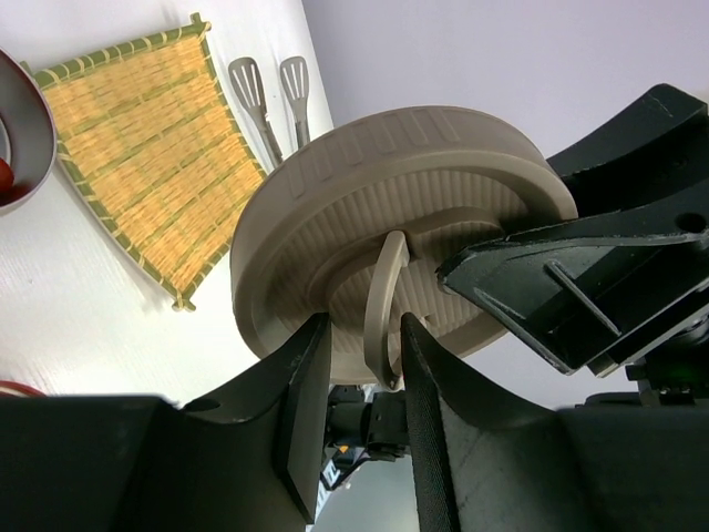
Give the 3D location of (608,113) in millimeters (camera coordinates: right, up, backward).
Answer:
(362, 223, -624)

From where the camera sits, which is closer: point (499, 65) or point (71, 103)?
point (71, 103)

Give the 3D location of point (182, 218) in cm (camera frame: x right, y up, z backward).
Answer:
(-17.4, 4.7, -42.2)

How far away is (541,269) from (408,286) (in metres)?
0.042

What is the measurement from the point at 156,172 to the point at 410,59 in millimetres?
464

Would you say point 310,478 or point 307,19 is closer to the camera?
point 310,478

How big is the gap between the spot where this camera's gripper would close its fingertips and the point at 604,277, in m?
0.087

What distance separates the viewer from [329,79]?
746 millimetres

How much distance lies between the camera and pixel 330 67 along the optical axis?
737mm

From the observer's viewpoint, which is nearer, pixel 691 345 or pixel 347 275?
pixel 347 275

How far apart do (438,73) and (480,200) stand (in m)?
0.630

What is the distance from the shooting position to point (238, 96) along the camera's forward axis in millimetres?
511

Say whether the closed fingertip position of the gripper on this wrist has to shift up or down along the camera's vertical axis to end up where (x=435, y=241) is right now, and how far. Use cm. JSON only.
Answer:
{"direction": "up", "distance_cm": 2.7}

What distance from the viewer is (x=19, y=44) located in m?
0.310

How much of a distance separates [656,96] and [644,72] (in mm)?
546

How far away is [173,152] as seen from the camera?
42.1cm

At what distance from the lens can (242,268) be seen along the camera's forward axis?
0.122 m

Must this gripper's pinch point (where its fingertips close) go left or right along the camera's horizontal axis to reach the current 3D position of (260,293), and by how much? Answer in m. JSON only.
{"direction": "left", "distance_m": 0.031}

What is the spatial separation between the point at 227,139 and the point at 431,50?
0.375 m

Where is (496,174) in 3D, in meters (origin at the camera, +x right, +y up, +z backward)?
(0.037, 0.025, -0.118)

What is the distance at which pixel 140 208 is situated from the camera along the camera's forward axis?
0.380 m

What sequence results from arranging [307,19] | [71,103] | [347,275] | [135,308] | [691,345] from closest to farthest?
1. [347,275]
2. [691,345]
3. [71,103]
4. [135,308]
5. [307,19]

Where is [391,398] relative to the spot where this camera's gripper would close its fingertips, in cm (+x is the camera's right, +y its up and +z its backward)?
(4.0, -15.4, -42.1)

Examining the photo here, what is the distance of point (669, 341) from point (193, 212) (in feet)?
1.327

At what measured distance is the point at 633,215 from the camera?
0.442ft

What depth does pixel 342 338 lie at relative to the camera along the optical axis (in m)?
0.157

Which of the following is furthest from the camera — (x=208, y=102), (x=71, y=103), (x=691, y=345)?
(x=208, y=102)
